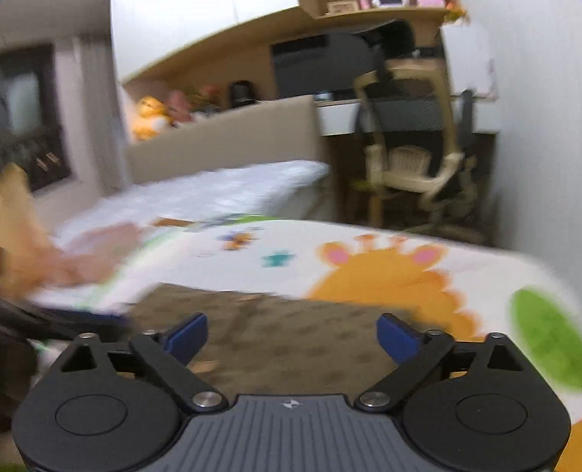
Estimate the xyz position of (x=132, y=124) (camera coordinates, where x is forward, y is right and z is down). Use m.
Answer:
(1.788, -1.186, -0.854)

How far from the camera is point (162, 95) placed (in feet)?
6.389

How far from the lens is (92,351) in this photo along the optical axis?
0.214ft

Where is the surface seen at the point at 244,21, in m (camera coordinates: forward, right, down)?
(1.217, -0.249, -1.177)

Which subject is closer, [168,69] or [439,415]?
[439,415]

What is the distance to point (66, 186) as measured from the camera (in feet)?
6.391

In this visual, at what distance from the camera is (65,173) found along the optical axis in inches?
75.87

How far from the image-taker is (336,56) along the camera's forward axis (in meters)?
1.426

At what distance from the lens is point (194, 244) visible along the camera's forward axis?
514 mm

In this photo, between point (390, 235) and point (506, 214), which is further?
point (506, 214)

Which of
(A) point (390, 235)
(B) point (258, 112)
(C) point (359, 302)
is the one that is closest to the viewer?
(C) point (359, 302)

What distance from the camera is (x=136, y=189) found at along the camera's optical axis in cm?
168.7

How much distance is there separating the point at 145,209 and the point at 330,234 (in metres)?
0.861

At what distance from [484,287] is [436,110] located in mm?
1094

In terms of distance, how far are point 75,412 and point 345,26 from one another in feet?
6.464

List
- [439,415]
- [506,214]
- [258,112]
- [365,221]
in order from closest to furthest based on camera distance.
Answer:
[439,415], [506,214], [258,112], [365,221]

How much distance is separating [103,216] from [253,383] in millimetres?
1277

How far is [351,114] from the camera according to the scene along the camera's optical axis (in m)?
1.253

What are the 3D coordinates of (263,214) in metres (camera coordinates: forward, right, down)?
(0.784, -0.076, -0.060)

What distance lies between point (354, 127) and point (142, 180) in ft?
4.736

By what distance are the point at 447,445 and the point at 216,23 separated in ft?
5.988

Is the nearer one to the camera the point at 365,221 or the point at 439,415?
the point at 439,415

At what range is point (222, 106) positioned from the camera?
5.980 feet
